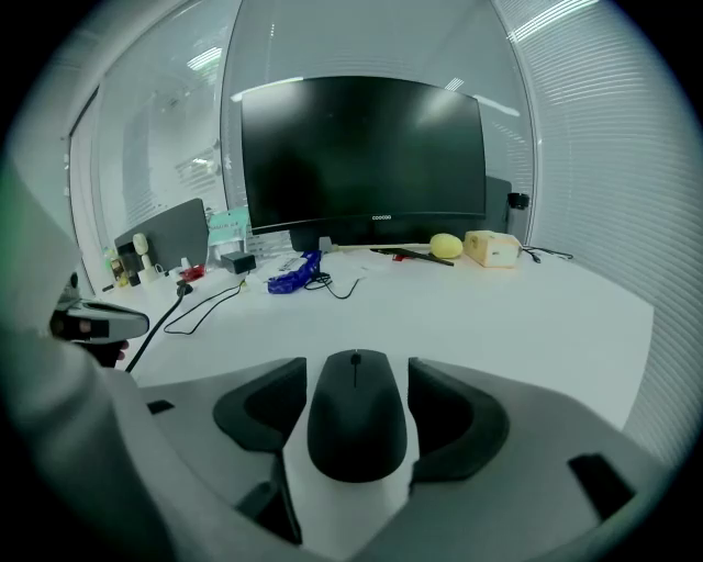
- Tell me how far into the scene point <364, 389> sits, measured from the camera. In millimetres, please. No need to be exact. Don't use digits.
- ninety-eight millimetres
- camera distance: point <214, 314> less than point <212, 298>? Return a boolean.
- true
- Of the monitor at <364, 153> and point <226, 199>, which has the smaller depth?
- the monitor at <364, 153>
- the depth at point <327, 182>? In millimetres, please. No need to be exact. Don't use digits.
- three hundred twenty-five millimetres
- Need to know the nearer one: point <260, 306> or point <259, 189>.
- point <260, 306>
